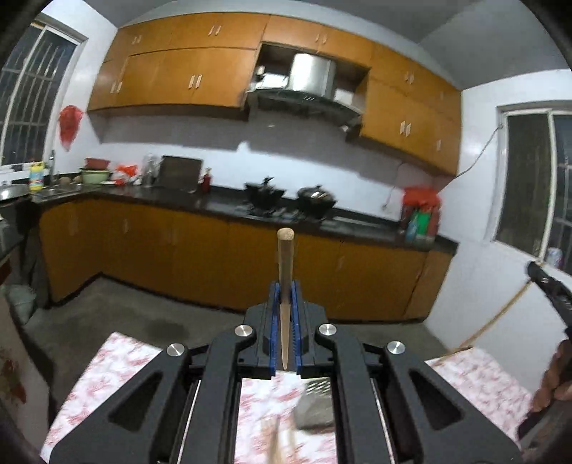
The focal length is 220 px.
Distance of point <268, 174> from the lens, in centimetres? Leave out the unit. 183.9
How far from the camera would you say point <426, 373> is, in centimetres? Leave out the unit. 5.1
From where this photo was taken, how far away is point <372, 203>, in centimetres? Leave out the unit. 197.3
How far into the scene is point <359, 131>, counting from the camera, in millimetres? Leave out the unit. 1499
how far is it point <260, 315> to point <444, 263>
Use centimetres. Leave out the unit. 206.6
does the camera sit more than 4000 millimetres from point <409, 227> No
